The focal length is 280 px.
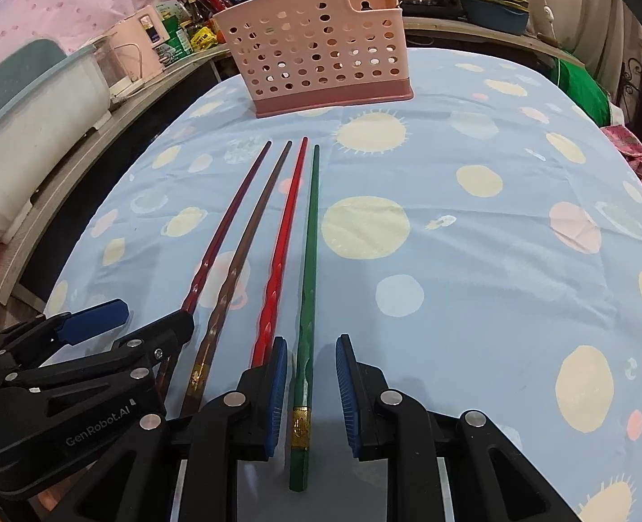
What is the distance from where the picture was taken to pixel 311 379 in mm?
119

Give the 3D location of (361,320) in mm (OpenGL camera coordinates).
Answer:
(20, -29, -133)

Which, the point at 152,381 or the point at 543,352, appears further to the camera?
the point at 543,352

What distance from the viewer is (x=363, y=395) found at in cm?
7.8

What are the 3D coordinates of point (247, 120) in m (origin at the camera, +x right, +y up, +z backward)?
(-0.086, 0.171, -0.300)

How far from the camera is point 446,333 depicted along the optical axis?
0.119 meters

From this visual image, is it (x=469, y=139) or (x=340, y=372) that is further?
(x=469, y=139)

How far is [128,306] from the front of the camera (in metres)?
0.162

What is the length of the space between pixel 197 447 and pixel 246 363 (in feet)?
0.263

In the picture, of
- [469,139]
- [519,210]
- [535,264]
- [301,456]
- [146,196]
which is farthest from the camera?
[146,196]

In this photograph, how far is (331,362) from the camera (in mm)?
124

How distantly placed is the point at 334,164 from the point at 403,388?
164 mm

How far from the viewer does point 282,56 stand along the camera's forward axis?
22.9 cm

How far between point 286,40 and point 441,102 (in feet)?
0.551

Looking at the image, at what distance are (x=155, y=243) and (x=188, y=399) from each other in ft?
0.458

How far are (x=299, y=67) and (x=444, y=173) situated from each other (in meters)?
0.185

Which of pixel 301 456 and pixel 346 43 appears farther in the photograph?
pixel 346 43

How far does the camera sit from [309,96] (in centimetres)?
26.7

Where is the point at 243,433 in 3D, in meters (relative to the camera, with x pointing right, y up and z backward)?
(-0.021, -0.047, -0.064)

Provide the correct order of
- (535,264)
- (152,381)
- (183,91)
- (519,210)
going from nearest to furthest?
1. (152,381)
2. (535,264)
3. (519,210)
4. (183,91)

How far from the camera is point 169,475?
0.050 meters

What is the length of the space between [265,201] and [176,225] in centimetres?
8.3

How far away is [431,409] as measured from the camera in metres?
0.101
